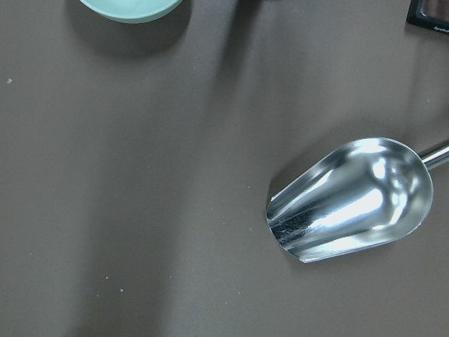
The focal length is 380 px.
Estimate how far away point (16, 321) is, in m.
0.38
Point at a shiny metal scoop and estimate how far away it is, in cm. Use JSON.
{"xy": [365, 196], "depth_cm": 36.3}
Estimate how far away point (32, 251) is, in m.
0.39
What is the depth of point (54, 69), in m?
0.40
